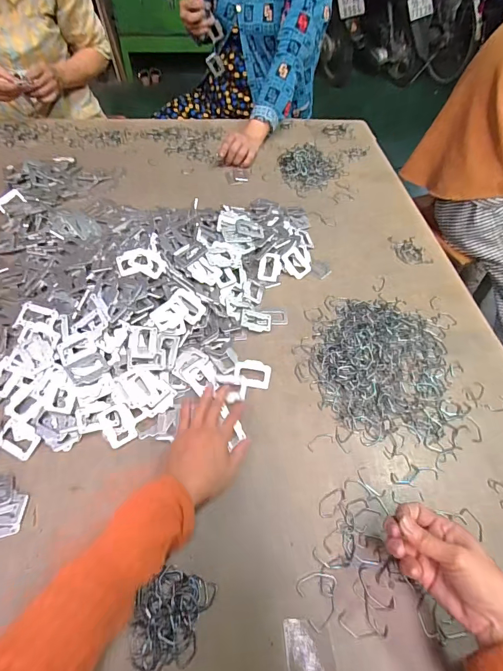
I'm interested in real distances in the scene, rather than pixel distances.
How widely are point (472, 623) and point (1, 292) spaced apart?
74.1 cm

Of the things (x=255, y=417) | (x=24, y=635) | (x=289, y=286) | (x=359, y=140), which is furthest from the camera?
(x=359, y=140)

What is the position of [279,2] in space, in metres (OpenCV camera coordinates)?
(0.072, -0.862, 0.956)

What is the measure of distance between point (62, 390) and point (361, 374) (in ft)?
1.355

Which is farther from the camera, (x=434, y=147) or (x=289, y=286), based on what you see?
(x=434, y=147)

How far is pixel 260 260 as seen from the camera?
0.668 meters

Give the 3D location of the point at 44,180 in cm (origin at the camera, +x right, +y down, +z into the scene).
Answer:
(-45.6, -34.3, 81.6)

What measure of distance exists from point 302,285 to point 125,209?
41.0 cm

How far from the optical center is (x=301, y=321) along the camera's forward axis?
2.016 feet

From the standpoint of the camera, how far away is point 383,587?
39.7 centimetres

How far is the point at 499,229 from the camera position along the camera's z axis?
929 mm

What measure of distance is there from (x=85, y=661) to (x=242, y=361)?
0.353 meters

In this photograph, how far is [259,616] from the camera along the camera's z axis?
0.375 meters

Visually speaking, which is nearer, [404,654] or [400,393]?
[404,654]

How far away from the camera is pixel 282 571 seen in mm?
398

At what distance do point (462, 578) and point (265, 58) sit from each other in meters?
1.242

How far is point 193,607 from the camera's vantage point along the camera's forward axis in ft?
1.226

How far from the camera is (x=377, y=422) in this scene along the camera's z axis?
1.671 ft

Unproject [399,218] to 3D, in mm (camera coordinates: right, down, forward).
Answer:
(318, -251, 792)

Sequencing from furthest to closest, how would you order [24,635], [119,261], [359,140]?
[359,140] > [119,261] > [24,635]

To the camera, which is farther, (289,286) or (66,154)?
(66,154)

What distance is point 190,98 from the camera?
1.250 metres

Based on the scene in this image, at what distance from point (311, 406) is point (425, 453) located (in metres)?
0.160
